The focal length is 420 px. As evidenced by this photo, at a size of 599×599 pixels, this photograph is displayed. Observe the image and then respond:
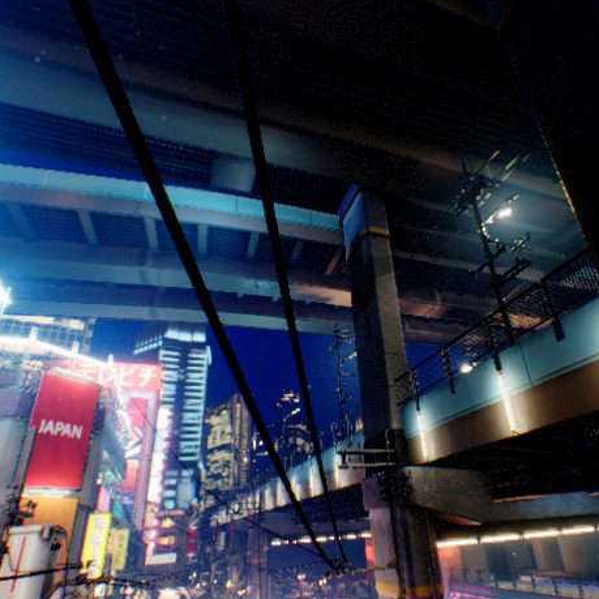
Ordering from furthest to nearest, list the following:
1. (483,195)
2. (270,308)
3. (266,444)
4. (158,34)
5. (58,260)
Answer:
(270,308), (58,260), (483,195), (158,34), (266,444)

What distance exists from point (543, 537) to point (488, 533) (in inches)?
2092

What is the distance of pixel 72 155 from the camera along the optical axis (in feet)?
79.1

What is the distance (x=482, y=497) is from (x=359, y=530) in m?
34.5

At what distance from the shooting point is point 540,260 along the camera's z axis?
28.3 metres

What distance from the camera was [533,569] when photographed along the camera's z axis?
54.3 meters

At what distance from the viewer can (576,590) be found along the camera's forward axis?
3672cm

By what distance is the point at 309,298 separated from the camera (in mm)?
32205

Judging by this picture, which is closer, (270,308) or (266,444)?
(266,444)

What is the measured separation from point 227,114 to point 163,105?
2.71m

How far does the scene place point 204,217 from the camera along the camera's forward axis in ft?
88.8

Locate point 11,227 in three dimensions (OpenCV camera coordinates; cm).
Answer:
(-1718, -427, 2745)

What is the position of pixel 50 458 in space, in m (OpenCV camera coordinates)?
(-9.56, 6.22, 17.16)

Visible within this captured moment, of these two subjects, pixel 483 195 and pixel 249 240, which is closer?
pixel 483 195

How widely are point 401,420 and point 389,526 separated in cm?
429

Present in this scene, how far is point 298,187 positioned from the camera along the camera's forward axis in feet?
86.0

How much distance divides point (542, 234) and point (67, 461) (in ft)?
96.4

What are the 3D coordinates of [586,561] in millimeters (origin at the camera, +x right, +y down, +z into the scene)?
(36729, 33521, 48520)

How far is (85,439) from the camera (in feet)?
61.0

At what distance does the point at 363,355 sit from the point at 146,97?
50.4 ft

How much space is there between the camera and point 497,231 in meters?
26.4

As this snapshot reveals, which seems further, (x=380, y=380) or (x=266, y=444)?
(x=380, y=380)

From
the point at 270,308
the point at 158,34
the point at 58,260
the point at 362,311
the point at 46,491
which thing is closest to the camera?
the point at 46,491
